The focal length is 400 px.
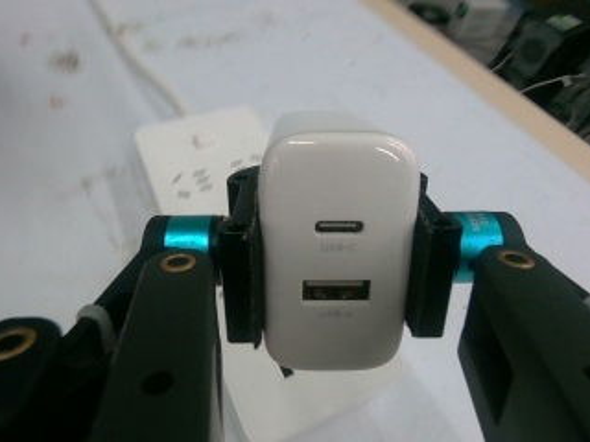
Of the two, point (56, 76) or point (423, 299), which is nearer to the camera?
point (423, 299)

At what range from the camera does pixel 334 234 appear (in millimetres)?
83

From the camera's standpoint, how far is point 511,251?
0.249 ft

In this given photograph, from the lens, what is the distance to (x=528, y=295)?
6.5 centimetres

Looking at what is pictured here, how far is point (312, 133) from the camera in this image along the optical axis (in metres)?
0.078

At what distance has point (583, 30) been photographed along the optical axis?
1290 millimetres

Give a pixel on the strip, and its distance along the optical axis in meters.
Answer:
(192, 159), 0.263 meters

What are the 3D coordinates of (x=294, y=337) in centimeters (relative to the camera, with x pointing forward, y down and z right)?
(9.1, 2.7, 0.0)

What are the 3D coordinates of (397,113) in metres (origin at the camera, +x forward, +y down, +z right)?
(0.369, -0.099, 0.094)

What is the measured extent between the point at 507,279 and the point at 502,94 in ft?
1.366

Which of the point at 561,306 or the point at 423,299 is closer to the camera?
the point at 561,306

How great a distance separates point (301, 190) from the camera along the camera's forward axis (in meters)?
0.080

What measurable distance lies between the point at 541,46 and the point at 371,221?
1.601 meters

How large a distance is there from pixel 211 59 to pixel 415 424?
0.342 m

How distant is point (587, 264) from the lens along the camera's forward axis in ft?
0.961

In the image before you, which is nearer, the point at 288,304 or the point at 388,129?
the point at 288,304

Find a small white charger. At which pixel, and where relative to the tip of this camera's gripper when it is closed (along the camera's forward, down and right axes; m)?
[338,275], offset (-0.026, 0.005, 0.002)

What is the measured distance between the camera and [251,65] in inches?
15.09

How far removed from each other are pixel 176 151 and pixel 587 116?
65.38 inches
